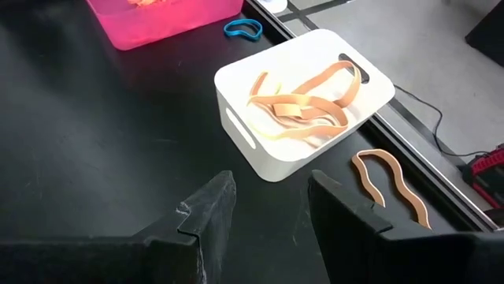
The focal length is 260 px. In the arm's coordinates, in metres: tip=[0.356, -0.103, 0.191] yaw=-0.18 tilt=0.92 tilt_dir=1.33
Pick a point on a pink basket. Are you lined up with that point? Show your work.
Pink basket: pixel (137, 26)
Going straight down, the gripper lands at: (245, 254)
Offset right in the image ≈ -0.168 m
Offset up in the image ≈ 0.300 m
Image right, in the arm's axes = (cos(yaw), sin(yaw)) = (cos(-0.18), sin(-0.18)) = (0.984, -0.179)
Image up, in the arm's axes = (-sin(yaw), cos(yaw)) = (0.179, 0.984)
Move = offset right × image right + offset up × image up = -0.168 × (0.984, -0.179) + 0.300 × (0.179, 0.984) = (-0.112, 0.325) m
Target = tip + move = (0.356, -0.103) + (-0.112, 0.325) = (0.244, 0.222) m
Length of the move = √((-0.112)² + 0.325²) = 0.344 m
Lined up (within 0.02 m)? 0.344 ≥ 0.02, so no
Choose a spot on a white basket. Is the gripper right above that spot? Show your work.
White basket: pixel (294, 60)
Going straight down, the gripper lands at: (245, 254)
Offset right in the image ≈ 0.061 m
Offset up in the image ≈ 0.241 m
Image right, in the arm's axes = (cos(yaw), sin(yaw)) = (cos(-0.18), sin(-0.18)) = (0.984, -0.179)
Image up, in the arm's axes = (-sin(yaw), cos(yaw)) = (0.179, 0.984)
Move = offset right × image right + offset up × image up = 0.061 × (0.984, -0.179) + 0.241 × (0.179, 0.984) = (0.103, 0.226) m
Target = tip + move = (0.356, -0.103) + (0.103, 0.226) = (0.459, 0.123) m
Length of the move = √(0.103² + 0.226²) = 0.248 m
Lined up (within 0.02 m)? 0.248 ≥ 0.02, so no
